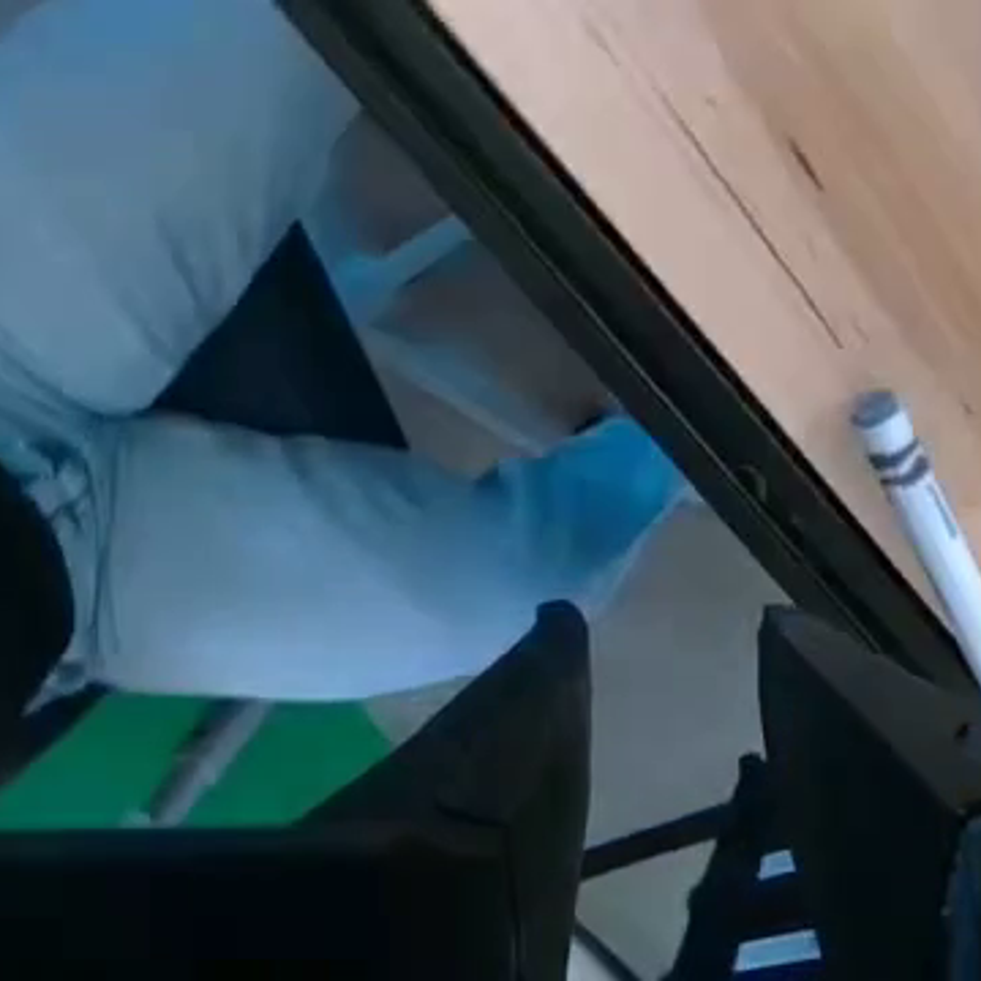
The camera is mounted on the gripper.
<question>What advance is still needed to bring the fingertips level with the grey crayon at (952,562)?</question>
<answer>Around 4.6 centimeters</answer>
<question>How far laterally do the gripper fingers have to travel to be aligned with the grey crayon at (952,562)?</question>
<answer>Right 5.1 centimeters</answer>
